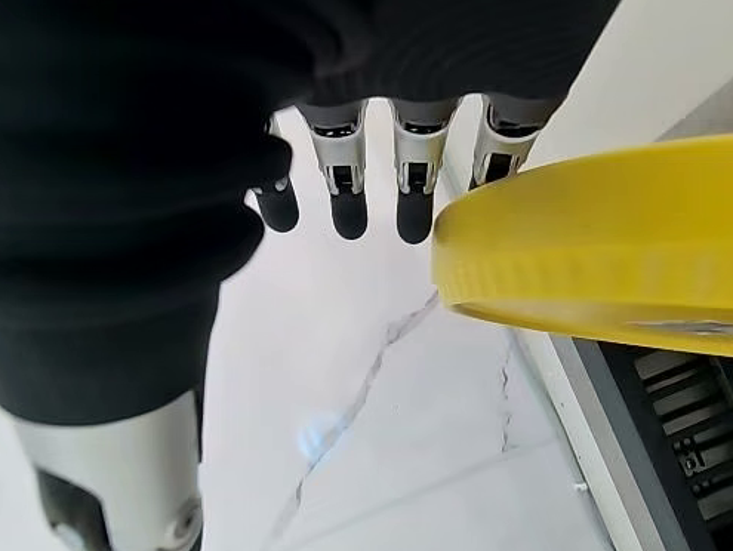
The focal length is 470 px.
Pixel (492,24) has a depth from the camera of 7.3 cm.
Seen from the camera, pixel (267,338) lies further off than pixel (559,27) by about 42.1 cm.
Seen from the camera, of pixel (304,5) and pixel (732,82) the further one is pixel (732,82).
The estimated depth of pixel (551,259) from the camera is 9.5 cm.
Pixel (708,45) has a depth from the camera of 15.8 cm.
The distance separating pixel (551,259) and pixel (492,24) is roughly 4.5 cm.
